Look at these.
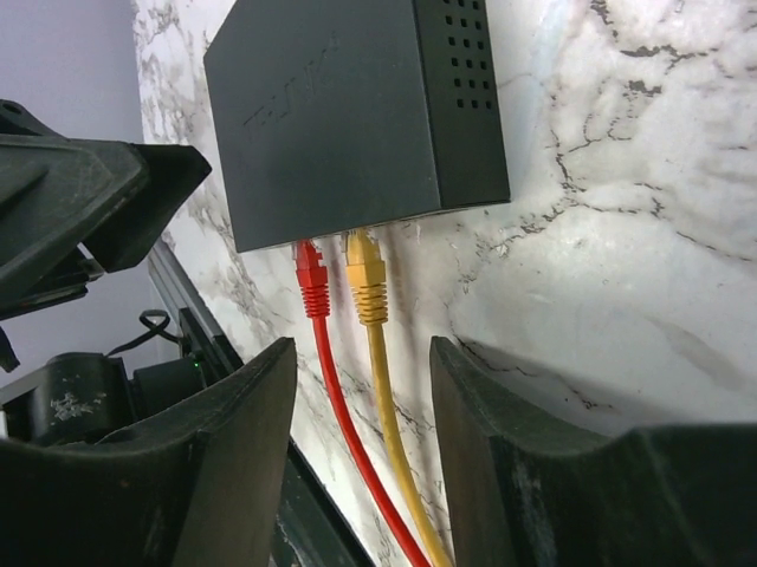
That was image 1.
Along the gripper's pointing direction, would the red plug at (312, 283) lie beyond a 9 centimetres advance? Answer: no
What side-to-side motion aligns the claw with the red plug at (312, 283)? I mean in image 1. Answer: 2.2 centimetres to the left
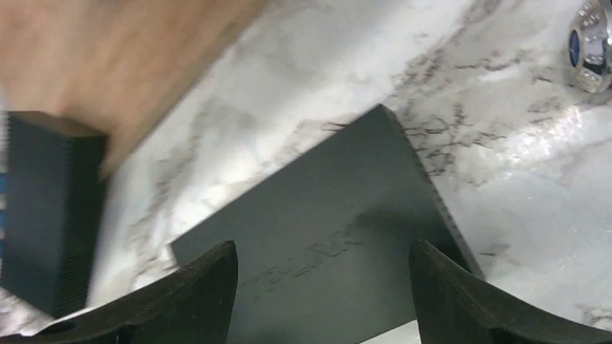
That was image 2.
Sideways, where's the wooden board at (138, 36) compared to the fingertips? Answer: 13.1 centimetres to the left
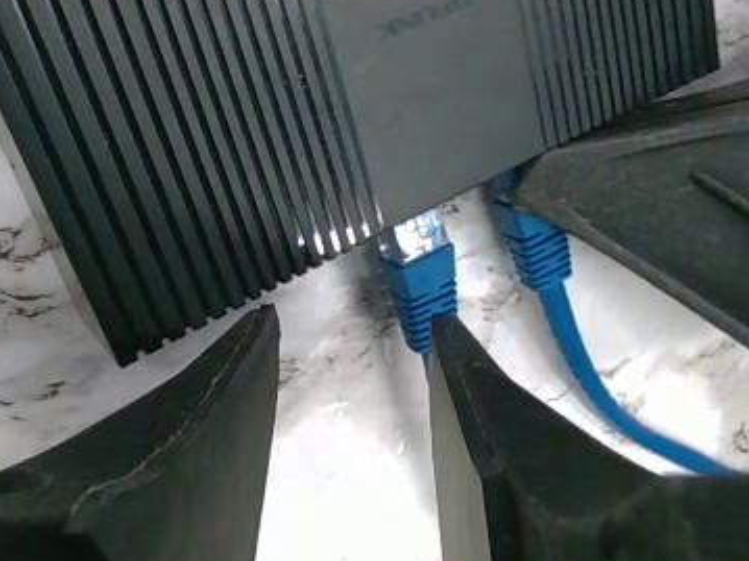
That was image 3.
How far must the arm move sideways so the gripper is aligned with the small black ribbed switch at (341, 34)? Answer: 0.1 centimetres to the left
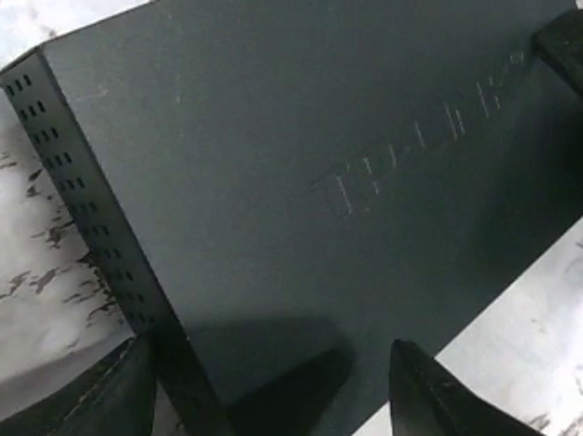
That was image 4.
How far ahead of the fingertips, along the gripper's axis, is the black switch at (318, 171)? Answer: 2.9 centimetres
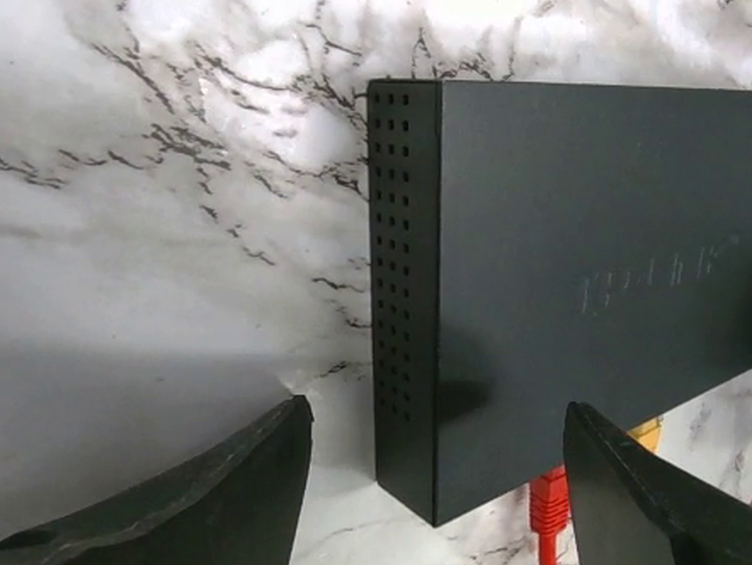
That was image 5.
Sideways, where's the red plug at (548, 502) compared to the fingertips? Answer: 3.2 centimetres to the right
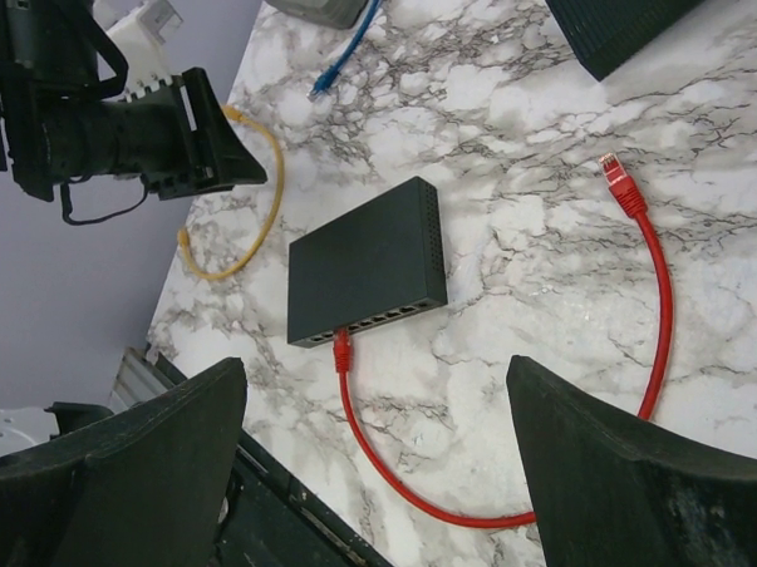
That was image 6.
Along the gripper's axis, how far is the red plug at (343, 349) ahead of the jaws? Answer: 15.0 centimetres
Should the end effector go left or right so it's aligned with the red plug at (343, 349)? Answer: left
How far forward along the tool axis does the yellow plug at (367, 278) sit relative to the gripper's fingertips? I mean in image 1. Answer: 2.3 centimetres
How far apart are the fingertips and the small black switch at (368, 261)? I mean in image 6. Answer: 24.7 centimetres
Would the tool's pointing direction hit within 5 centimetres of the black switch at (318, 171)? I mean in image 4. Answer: yes
